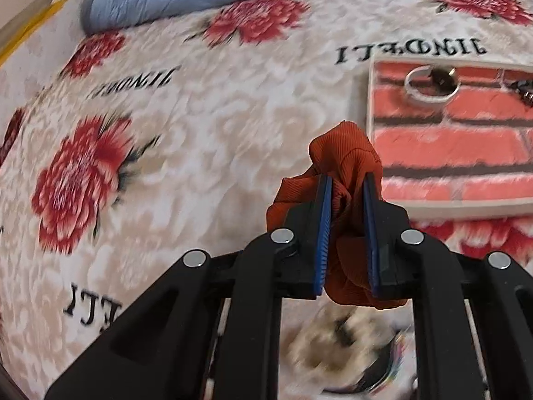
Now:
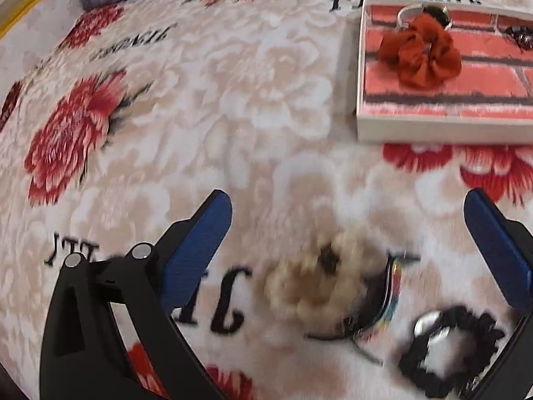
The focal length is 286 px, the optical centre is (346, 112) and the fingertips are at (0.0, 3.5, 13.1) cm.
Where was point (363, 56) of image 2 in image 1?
[371, 123]
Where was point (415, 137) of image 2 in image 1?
[420, 216]
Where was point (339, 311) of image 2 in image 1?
[353, 374]
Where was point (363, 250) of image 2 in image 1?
[373, 329]
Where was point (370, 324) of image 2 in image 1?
[378, 382]
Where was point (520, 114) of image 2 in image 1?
[520, 183]
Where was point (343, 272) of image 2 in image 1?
[356, 348]
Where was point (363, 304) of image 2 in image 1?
[373, 367]
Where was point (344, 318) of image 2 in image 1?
[357, 378]
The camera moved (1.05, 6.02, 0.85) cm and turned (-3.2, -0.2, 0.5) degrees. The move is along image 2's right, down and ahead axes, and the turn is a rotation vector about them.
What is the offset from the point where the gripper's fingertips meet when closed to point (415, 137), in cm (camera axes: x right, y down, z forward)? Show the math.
Match in image 1: (420, 216)
Lens distortion: too large to triangulate
Estimated depth ≈ 24.4 cm
Right of the camera ≈ 6.1 cm
Down from the camera ≈ 2.2 cm
Offset = (right, down, depth) - fingertips = (6.1, 2.2, 24.4) - (0.0, 3.5, 13.1) = (6.1, -1.3, 11.3) cm
Between the fingers? no
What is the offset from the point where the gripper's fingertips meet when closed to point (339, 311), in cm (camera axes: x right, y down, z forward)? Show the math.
Match in image 1: (353, 374)
Lens distortion: too large to triangulate
Estimated depth ≈ 14.1 cm
Right of the camera ≈ -0.4 cm
Down from the camera ≈ 12.0 cm
Offset = (right, down, depth) - fingertips = (-0.4, 12.0, 14.1) - (0.0, 3.5, 13.1) = (-0.4, 8.5, 1.0) cm
Between the fingers? no
